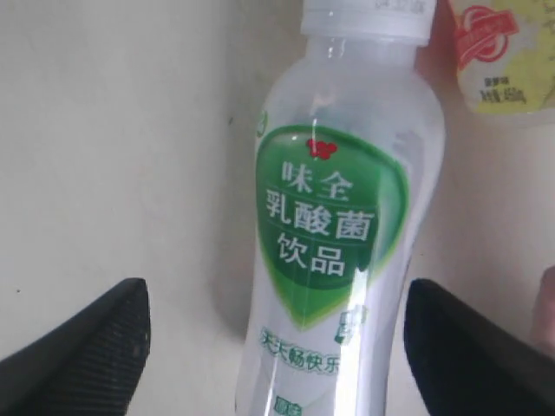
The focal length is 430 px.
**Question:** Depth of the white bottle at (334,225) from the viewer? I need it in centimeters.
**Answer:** Around 12.9 cm.

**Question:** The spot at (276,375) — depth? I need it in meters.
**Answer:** About 0.155 m.

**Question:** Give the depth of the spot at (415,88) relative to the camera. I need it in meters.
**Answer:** Close to 0.128 m.

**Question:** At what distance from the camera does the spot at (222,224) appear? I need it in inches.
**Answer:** Close to 7.5 in.

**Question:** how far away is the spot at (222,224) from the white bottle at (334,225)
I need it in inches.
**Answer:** Roughly 3.0 in.

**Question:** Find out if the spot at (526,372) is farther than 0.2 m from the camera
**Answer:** No

